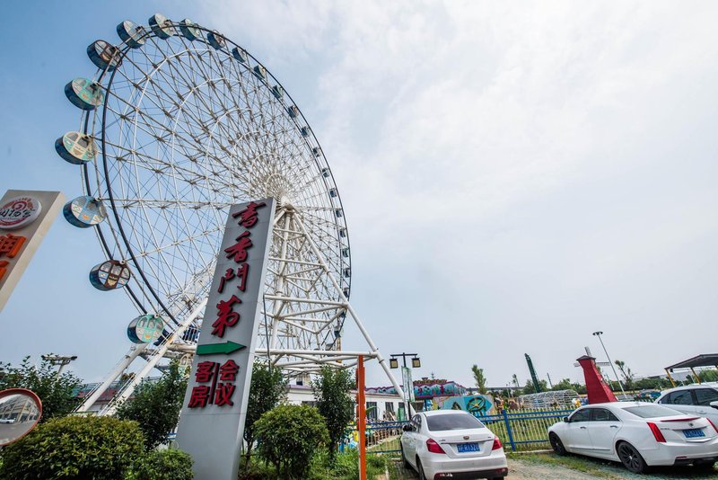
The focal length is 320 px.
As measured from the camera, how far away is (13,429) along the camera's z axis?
16.1 ft

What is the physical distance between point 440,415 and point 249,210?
25.7ft

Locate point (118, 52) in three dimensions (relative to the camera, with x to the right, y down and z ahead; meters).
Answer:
(-11.10, -8.65, 14.67)

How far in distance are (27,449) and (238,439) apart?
333cm

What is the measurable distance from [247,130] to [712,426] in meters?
22.2

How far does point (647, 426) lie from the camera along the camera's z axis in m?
6.45

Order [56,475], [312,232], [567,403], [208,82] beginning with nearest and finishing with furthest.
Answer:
[56,475]
[208,82]
[312,232]
[567,403]

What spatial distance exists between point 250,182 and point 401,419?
912 inches

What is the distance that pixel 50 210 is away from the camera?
23.1ft

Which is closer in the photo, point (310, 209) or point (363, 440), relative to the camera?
point (363, 440)

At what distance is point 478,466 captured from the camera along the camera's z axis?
5680 millimetres

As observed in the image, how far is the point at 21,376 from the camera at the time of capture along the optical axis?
26.6ft

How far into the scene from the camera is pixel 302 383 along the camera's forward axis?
3400cm

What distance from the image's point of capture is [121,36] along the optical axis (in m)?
15.1

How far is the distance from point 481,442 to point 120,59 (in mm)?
20030

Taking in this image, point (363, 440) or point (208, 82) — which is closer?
point (363, 440)

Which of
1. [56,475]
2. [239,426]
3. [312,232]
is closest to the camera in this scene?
[56,475]

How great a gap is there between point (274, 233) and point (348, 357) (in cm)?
934

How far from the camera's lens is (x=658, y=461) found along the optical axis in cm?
617

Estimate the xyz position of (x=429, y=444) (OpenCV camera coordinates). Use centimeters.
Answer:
(134, 389, 605)

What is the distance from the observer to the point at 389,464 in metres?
9.34

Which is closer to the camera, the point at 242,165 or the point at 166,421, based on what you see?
the point at 166,421

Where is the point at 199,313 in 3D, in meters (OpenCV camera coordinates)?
(-8.19, 3.76, 16.33)
